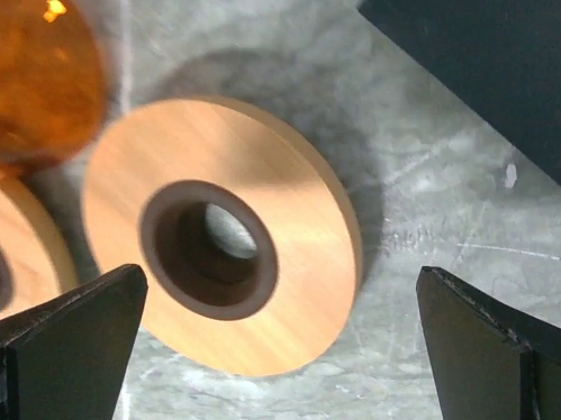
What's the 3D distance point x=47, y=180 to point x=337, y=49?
6 inches

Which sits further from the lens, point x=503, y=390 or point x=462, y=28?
point x=462, y=28

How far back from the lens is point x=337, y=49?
7 inches

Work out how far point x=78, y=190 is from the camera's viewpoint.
10 inches

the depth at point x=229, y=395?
10 inches

